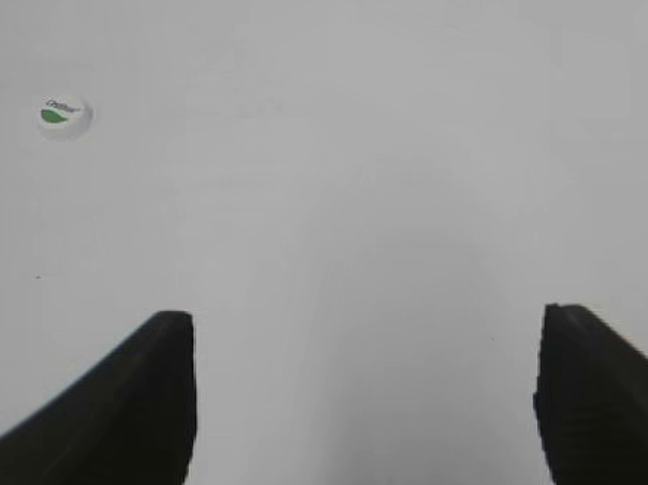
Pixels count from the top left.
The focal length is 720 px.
<question>What's the length of the vector from point x=536, y=46 to the cap at x=65, y=115? (in millimetres) Return JSON.</question>
<answer>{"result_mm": 324}</answer>
